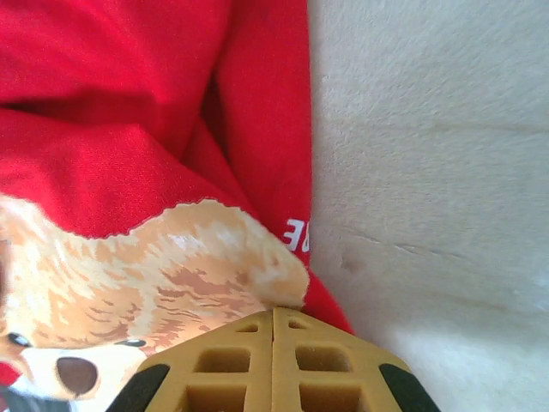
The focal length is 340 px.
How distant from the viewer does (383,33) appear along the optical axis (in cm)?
7.8

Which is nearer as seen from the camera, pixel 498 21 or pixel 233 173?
pixel 498 21

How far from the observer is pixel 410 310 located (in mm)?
95

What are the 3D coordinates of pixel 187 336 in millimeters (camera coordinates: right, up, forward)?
(-26, -41, 104)

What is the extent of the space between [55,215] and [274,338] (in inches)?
2.49

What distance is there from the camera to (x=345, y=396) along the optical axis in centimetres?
6.0

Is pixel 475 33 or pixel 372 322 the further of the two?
pixel 372 322

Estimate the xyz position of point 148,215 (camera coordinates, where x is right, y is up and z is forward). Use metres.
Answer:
(-0.030, -0.003, 0.081)

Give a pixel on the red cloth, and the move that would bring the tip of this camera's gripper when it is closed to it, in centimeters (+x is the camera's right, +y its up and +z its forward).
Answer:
(129, 112), offset (-3.8, 5.7, -0.7)

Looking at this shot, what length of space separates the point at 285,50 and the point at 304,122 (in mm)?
18

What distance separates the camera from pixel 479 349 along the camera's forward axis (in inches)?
3.56

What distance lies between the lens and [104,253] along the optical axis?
87 mm

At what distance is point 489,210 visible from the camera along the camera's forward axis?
3.13 inches

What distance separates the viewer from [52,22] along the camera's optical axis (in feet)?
0.28

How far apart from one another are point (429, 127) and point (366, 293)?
0.162ft

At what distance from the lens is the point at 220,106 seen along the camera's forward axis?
0.09m

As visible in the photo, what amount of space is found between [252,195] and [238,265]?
0.02 metres
